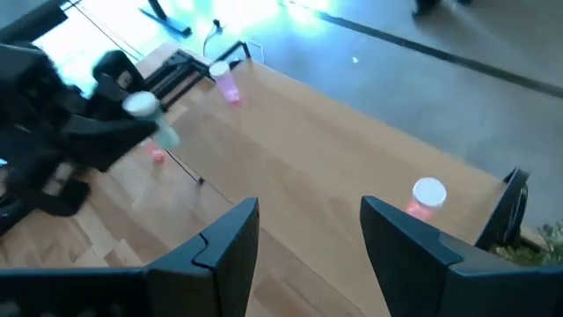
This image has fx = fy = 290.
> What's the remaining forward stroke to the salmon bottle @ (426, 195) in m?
0.123
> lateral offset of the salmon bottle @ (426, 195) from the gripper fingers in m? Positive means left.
-0.109
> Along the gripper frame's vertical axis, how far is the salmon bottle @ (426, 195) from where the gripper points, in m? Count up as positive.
-0.061
